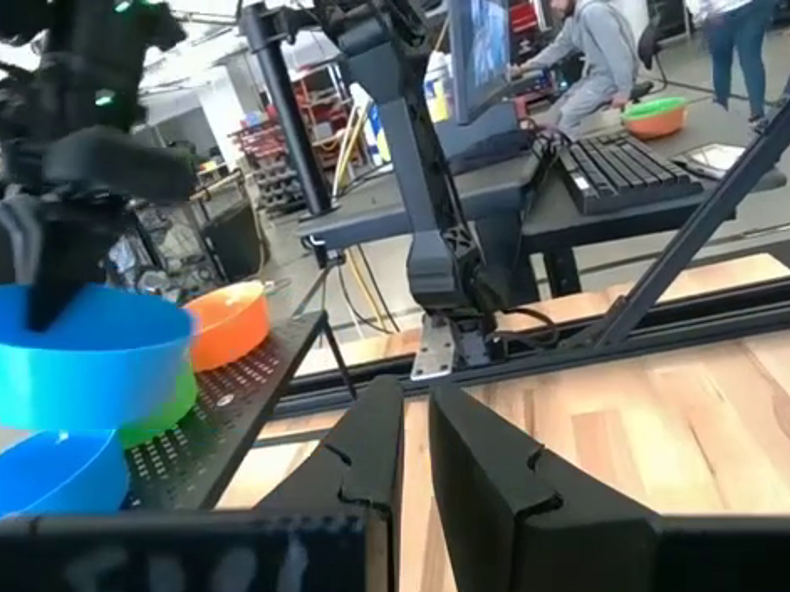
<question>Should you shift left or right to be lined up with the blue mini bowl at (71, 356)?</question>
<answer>left</answer>
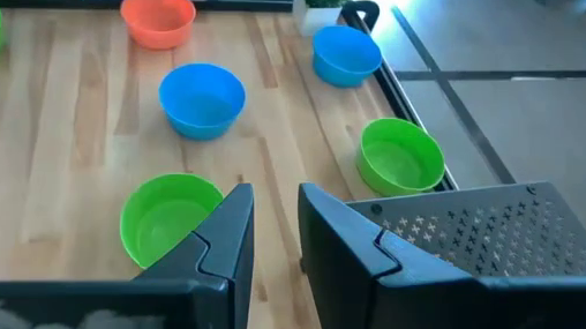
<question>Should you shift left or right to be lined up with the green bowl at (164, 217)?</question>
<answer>left</answer>
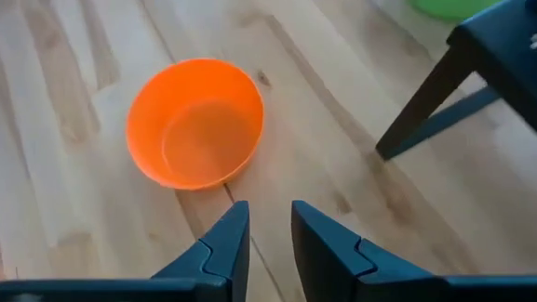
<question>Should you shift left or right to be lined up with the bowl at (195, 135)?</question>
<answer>left</answer>
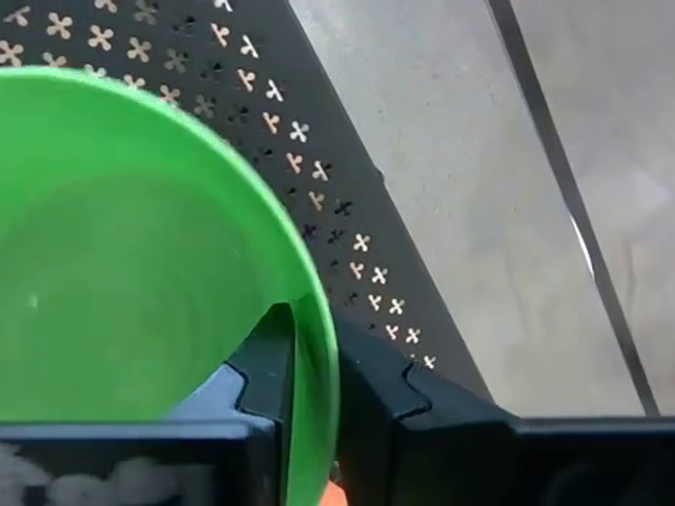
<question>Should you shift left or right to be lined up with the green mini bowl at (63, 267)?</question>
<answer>left</answer>
